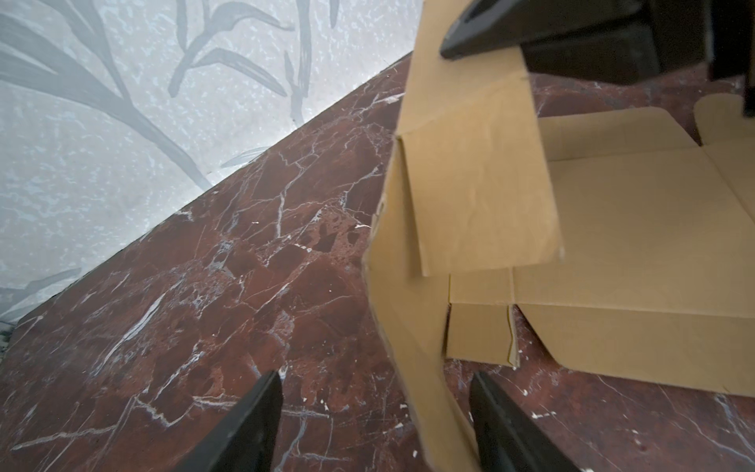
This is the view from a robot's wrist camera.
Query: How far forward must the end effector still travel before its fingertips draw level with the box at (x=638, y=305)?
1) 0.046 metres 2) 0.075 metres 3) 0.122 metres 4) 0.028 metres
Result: 2) 0.075 metres
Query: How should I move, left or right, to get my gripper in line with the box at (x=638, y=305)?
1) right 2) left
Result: 1) right
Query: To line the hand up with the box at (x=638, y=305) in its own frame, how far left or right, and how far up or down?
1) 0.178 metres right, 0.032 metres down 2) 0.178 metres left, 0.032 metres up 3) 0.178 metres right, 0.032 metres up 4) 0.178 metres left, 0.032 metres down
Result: 1) 0.178 metres right, 0.032 metres down
